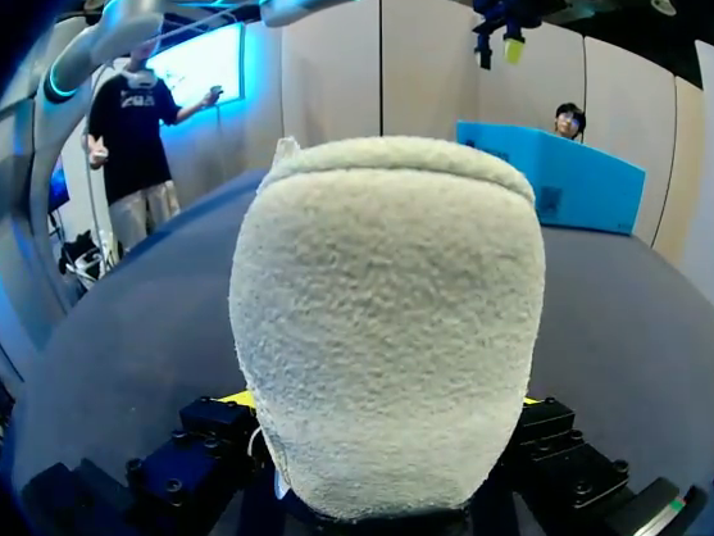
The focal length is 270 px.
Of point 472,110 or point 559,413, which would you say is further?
point 472,110

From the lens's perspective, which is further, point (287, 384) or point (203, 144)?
point (203, 144)

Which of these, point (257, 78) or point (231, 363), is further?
point (257, 78)

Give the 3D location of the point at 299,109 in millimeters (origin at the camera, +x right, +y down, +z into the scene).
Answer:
(-407, -1076, 1581)

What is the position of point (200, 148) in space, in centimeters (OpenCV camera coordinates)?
(-121.4, -93.7, 168.3)

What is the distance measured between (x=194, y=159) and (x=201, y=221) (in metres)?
1.825

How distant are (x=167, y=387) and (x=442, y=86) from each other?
1.828 m

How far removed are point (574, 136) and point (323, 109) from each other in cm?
156.9

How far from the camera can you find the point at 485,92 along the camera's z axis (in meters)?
1.384

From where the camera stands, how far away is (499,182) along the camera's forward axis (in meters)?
0.045

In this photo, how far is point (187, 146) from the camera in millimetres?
1655

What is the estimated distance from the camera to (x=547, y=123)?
128.6cm

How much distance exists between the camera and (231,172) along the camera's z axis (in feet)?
5.993

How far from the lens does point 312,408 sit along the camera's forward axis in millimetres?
50

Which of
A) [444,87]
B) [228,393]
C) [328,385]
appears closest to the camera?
[328,385]

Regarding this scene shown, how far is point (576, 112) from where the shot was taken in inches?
37.70

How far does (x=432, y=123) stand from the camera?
1.458m

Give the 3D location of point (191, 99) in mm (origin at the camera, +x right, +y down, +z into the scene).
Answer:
(-1219, -1238, 1400)

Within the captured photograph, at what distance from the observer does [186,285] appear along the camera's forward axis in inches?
9.34

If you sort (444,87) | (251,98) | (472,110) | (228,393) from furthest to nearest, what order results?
1. (251,98)
2. (472,110)
3. (444,87)
4. (228,393)

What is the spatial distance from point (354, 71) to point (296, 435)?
1745 mm

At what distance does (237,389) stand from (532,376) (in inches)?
6.92

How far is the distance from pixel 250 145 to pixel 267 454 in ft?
6.828
